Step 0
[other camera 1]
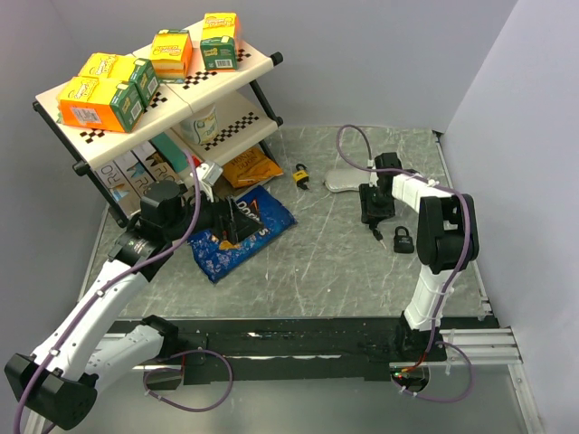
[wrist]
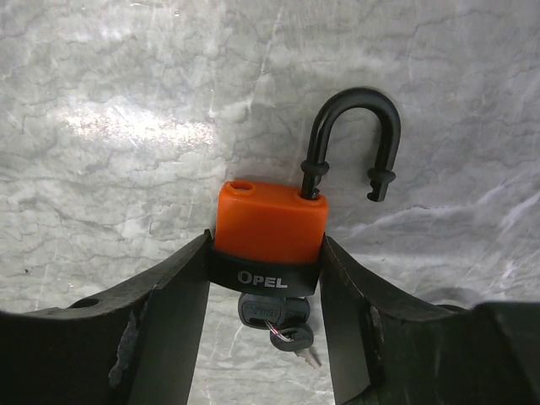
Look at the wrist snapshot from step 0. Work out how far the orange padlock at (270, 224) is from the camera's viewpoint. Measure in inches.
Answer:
Roughly 4.9 inches
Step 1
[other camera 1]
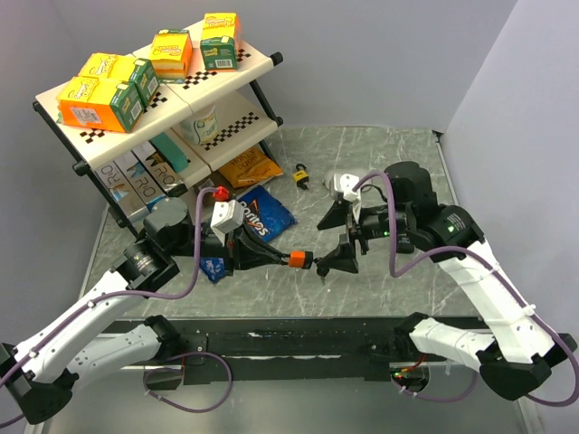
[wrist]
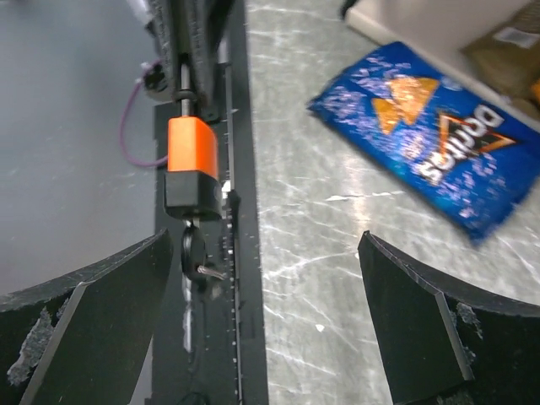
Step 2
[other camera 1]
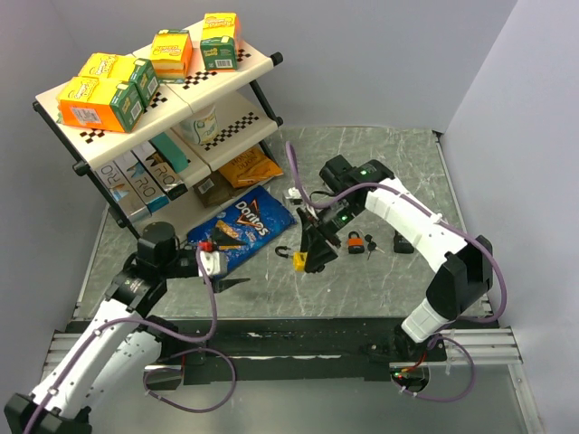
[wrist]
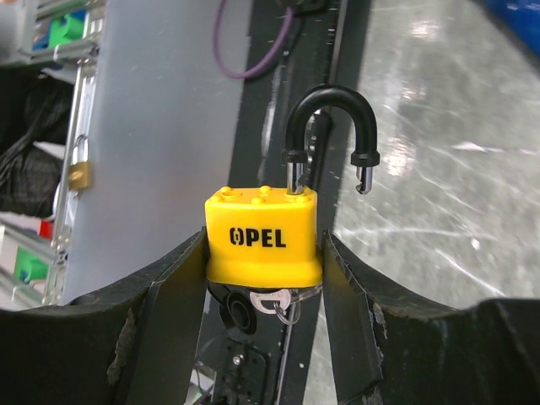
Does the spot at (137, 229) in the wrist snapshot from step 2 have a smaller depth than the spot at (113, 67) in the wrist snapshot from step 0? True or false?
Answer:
False
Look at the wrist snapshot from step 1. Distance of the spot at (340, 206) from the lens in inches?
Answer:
Roughly 18.7 inches
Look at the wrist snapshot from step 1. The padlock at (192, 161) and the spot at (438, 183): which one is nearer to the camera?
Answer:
The padlock at (192, 161)
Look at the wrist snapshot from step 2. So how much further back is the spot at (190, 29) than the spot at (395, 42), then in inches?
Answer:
Roughly 6.5 inches
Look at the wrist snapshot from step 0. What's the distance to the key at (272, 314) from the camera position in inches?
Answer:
Roughly 6.2 inches
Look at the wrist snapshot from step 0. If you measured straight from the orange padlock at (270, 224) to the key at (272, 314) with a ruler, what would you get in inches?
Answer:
Roughly 2.2 inches
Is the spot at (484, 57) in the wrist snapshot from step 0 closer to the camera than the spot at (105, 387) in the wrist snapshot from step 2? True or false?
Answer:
False
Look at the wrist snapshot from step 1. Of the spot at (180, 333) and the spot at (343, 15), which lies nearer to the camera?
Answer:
The spot at (180, 333)
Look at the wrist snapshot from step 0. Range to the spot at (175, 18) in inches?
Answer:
Roughly 4.2 inches
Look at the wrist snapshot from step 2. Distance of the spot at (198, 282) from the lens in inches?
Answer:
Roughly 5.0 inches
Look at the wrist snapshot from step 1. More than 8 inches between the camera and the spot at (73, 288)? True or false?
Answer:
False
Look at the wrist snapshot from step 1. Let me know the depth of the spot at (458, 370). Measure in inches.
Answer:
Roughly 2.7 inches
